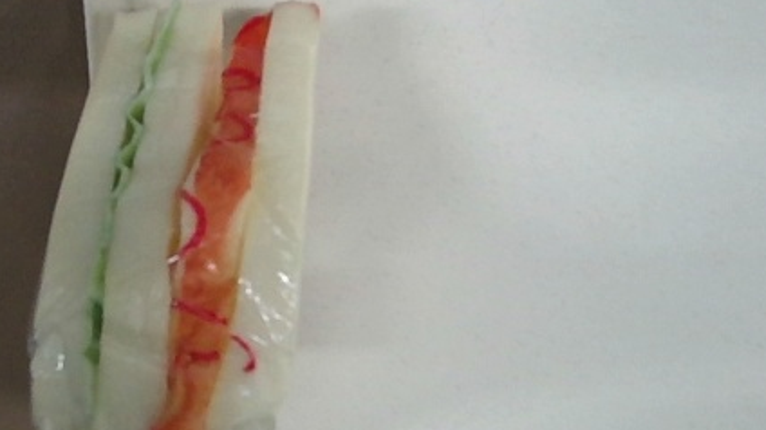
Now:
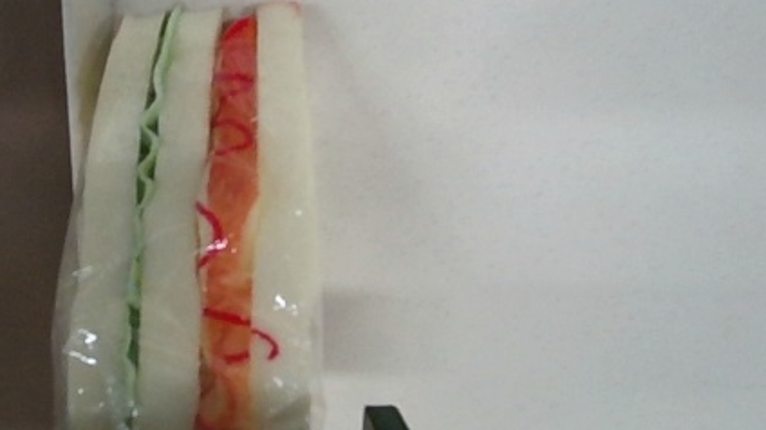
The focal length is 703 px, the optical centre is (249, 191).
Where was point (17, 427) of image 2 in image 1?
hidden
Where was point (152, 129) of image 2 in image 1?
moved
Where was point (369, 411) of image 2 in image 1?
on the gripper
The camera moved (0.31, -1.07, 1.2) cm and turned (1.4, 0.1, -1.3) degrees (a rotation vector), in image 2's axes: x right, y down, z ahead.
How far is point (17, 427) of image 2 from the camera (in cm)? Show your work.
In image 1: hidden, so can't triangulate
Depth ≈ 23.6 cm
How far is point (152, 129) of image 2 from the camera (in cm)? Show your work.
In image 1: it moved, so can't triangulate
Depth ≈ 16.3 cm
